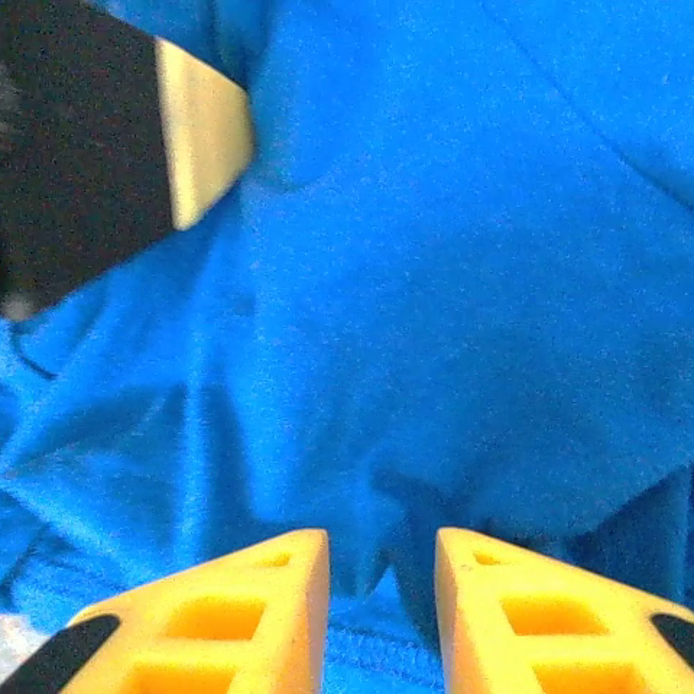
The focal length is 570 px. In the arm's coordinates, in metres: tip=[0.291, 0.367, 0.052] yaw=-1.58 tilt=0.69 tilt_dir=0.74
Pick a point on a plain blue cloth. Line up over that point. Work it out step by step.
Plain blue cloth: at (508, 292)
Spot straight below the gripper: (439, 520)
Error right in the picture: about 0.014 m
Error up in the picture: about 0.045 m
Picture right, in the arm's axes = (cos(yaw), sin(yaw)) = (cos(-1.58), sin(-1.58)) = (-0.009, -1.000)
Picture up, in the arm's axes = (-sin(yaw), cos(yaw)) = (1.000, -0.009)
Move = error right * picture right + error up * picture up = 0.014 * (-0.009, -1.000) + 0.045 * (1.000, -0.009) = (0.045, -0.014) m
Target = tip + move = (0.291, 0.367) + (0.045, -0.014) = (0.336, 0.353) m
Length of the move = sqrt(0.045^2 + (-0.014)^2) = 0.047 m
Lined up to begin with (within 0.02 m)? 0.047 >= 0.02, so no
